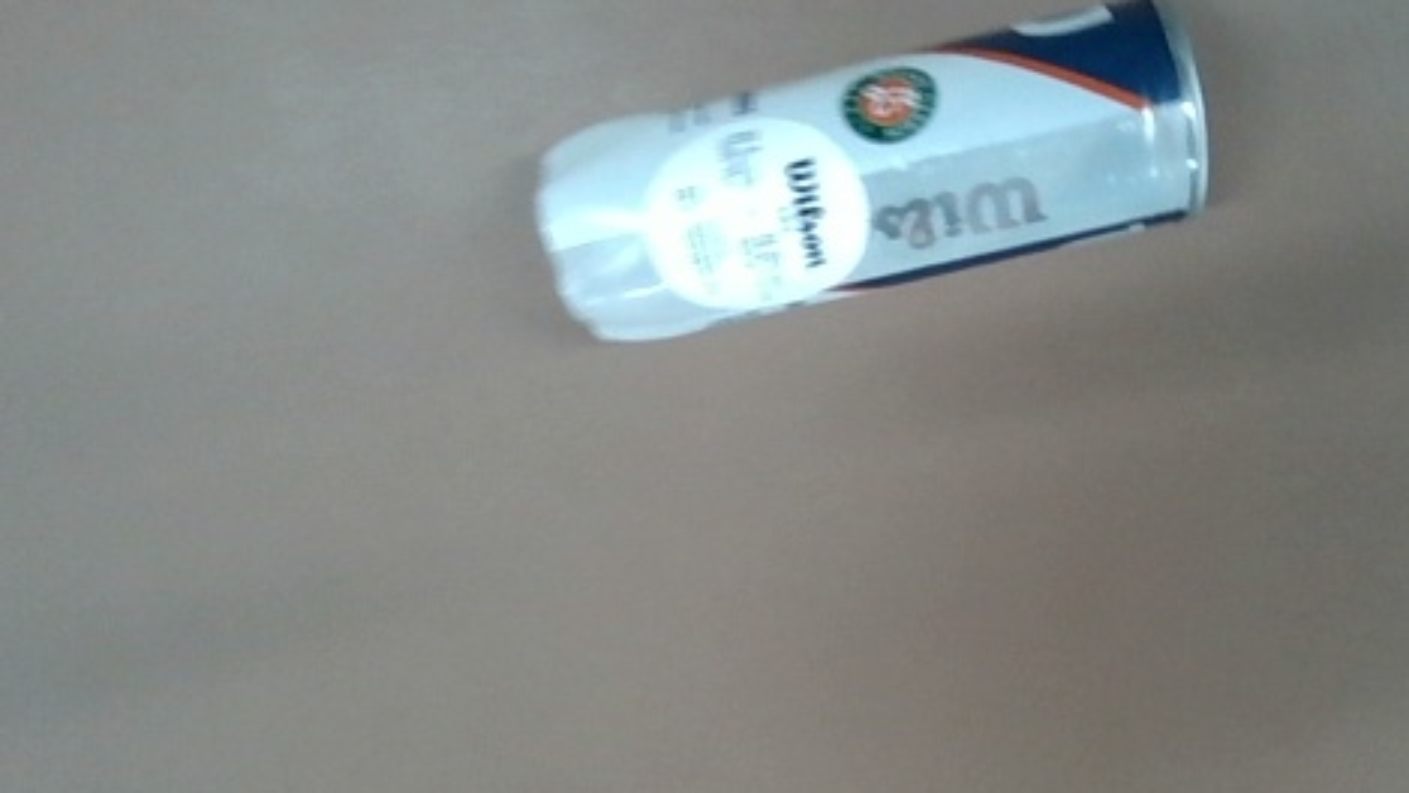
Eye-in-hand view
**For the silver-and-blue cylindrical ball can, is its width over 20 centimetres?**
Nope.

**What is the longest measurement of the silver-and-blue cylindrical ball can? A rough figure will do. Say it as you would aloud.**
Twenty-one centimetres.

